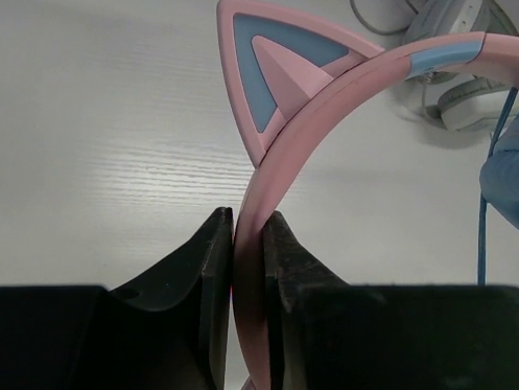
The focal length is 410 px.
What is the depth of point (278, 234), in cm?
11.4
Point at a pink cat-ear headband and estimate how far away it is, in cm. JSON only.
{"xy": [299, 72], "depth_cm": 12.3}
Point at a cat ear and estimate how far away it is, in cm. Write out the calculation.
Pixel: (283, 53)
Endpoints: (220, 1), (310, 99)
Span in the image = √((310 − 220)² + (99 − 1)²) = 133 px
True span ≈ 3.9 cm
Depth = focal length × true span ÷ span in the image = 410 × 3.9 ÷ 133 = 12.0 cm
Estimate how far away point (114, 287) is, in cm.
30.6
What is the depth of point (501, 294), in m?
0.03
